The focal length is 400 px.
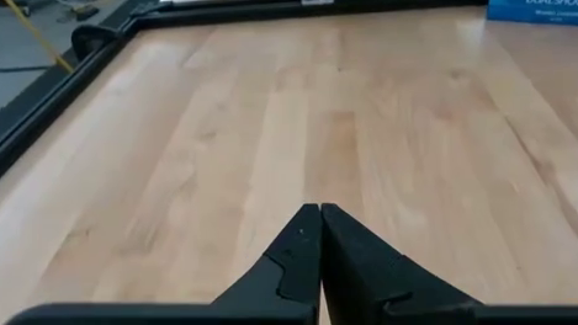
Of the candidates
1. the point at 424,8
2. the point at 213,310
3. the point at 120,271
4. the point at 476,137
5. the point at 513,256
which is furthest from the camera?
the point at 424,8

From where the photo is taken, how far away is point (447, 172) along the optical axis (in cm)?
33.2

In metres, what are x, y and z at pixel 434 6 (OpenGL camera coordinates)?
(0.225, 0.241, -0.616)

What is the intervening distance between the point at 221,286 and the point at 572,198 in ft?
0.86

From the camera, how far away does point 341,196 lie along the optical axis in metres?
0.32

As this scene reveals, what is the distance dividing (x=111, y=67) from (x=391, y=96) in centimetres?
39.9

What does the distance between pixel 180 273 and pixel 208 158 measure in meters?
0.13

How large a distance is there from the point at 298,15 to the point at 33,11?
4.32 meters

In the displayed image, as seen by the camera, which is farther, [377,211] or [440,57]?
[440,57]

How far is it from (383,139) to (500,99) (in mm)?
139

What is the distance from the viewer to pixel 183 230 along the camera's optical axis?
310mm

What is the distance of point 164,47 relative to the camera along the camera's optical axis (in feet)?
2.00

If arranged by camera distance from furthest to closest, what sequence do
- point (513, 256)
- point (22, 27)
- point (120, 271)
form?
point (22, 27) → point (120, 271) → point (513, 256)

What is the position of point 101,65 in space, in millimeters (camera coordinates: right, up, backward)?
(-269, 139, -565)

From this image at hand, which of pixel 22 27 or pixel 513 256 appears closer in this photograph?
pixel 513 256

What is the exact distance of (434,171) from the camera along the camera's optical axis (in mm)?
335

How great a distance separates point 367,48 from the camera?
1.741ft

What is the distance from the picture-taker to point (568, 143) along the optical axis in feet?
1.13

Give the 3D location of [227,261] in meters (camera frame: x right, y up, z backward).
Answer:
(-0.044, -0.071, -0.284)

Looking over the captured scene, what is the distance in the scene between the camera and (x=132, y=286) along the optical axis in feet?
0.90

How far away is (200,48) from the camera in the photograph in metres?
0.59

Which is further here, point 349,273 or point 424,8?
point 424,8

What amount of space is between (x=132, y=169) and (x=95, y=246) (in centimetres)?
9.2
